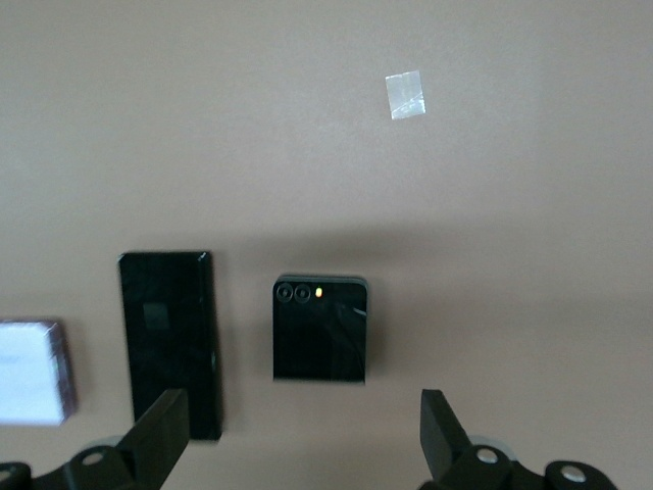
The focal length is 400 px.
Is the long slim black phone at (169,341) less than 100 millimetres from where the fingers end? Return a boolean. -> false
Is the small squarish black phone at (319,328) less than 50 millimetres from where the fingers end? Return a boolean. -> false
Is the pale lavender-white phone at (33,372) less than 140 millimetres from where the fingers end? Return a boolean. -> false
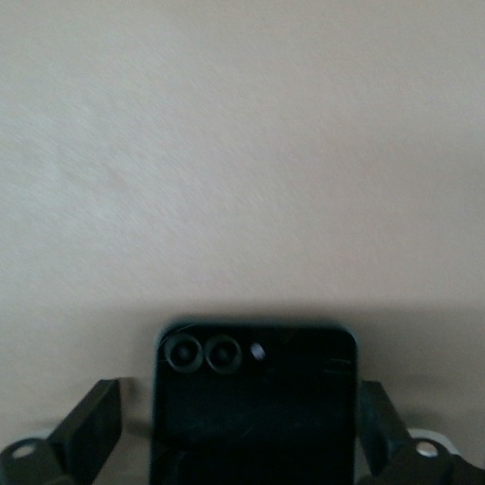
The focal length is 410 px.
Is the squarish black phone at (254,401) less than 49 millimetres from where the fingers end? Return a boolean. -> true
